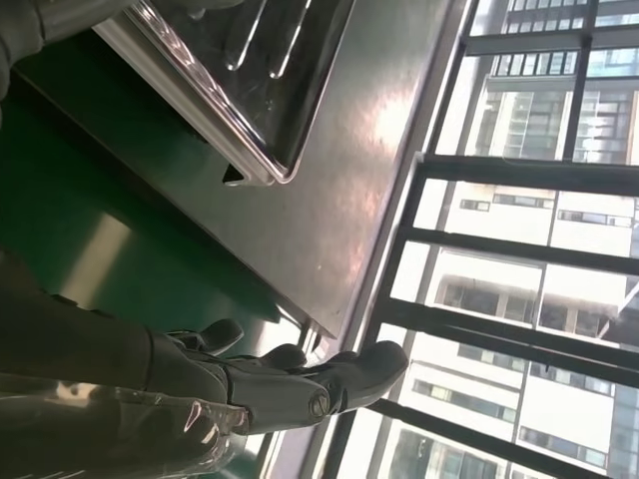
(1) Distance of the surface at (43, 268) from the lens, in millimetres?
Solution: Its depth is about 275mm.
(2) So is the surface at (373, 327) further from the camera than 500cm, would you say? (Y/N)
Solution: N
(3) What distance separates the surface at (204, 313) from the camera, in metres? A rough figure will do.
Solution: 0.43m from the camera.
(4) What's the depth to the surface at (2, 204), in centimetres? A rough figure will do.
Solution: Maybe 25cm.
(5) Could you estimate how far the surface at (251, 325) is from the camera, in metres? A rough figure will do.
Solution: Around 0.50m.
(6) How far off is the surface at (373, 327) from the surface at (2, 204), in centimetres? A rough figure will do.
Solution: About 286cm, straight-line.
